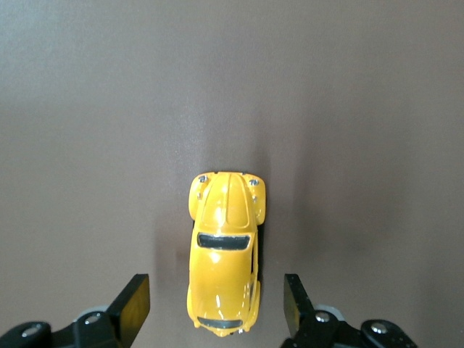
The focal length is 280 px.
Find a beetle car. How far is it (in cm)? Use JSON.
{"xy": [226, 199], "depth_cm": 15.8}
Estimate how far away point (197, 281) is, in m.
0.15
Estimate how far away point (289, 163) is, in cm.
18.1
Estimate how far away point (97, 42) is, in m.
0.18
